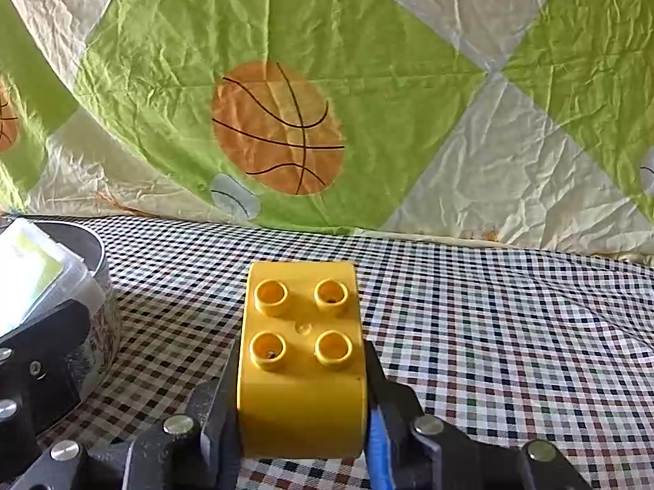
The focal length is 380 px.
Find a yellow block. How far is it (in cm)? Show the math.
Position in the image: (300, 379)
Edge pixels: (240, 359), (364, 360)
Span in pixels = sqrt((364 - 240)^2 + (360 - 359)^2) = 124 px
Actual span: about 3.1 cm
Depth = focal length * actual span / span in pixels = 380 * 3.1 / 124 = 9.5 cm
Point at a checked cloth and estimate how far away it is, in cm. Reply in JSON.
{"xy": [615, 362], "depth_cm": 22.8}
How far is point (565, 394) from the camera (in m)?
0.21
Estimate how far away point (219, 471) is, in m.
0.07
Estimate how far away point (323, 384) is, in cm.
8.8
